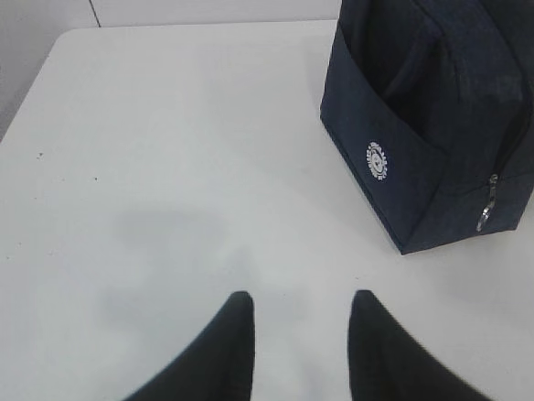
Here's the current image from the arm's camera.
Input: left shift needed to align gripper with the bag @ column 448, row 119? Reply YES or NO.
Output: NO.
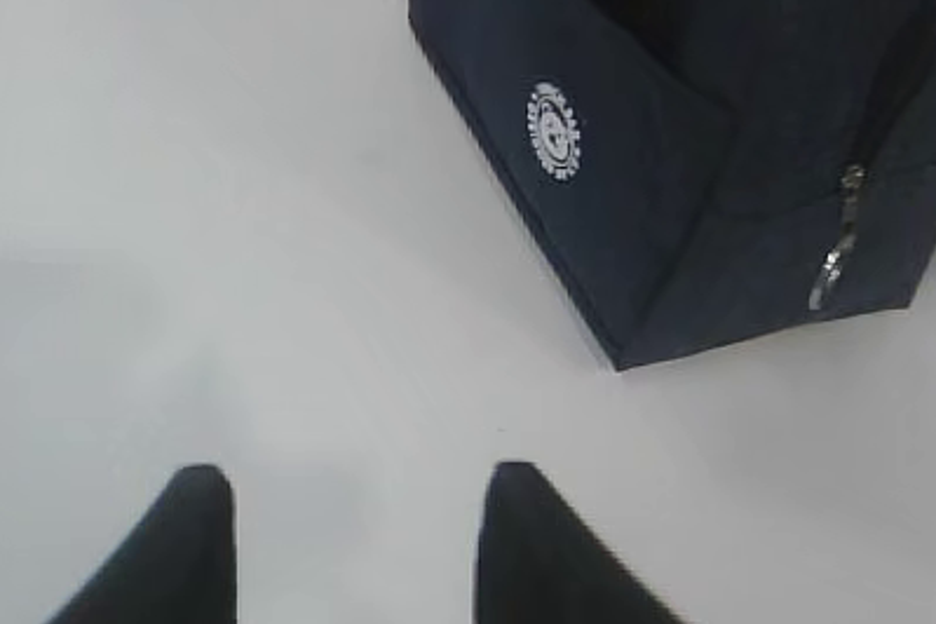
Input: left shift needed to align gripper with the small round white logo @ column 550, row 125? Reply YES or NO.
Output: NO.
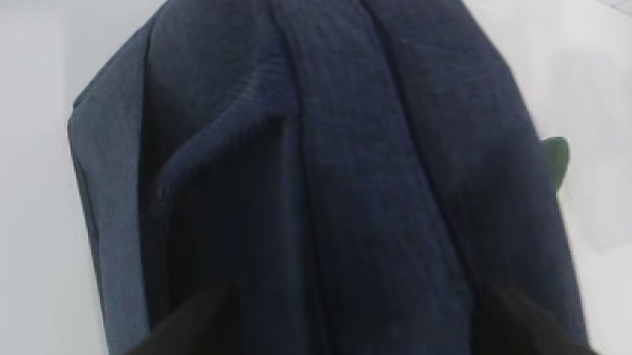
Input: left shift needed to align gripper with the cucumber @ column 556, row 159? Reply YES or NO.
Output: NO.
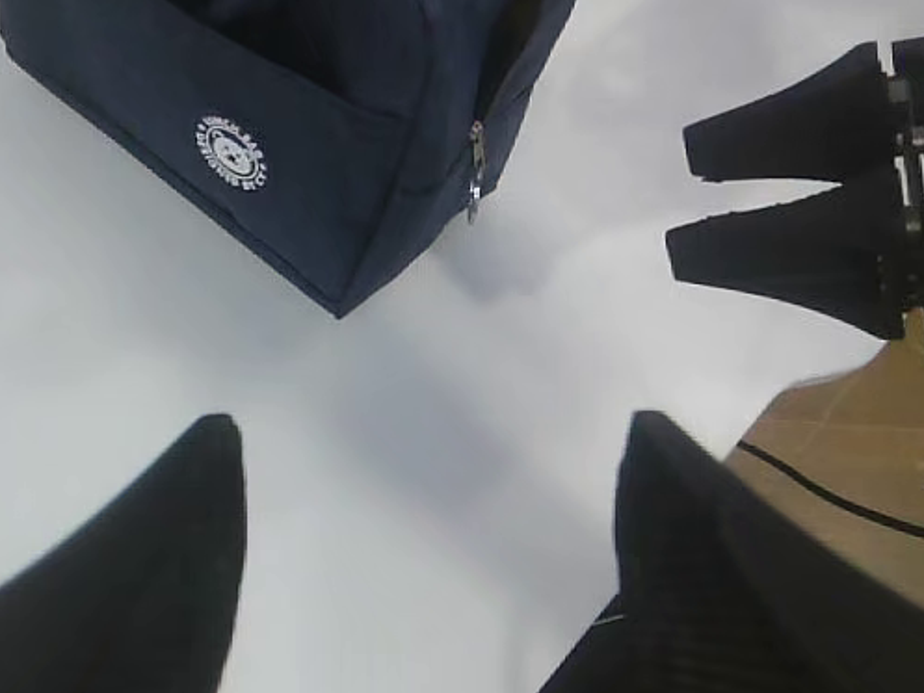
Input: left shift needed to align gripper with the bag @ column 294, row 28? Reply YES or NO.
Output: YES.
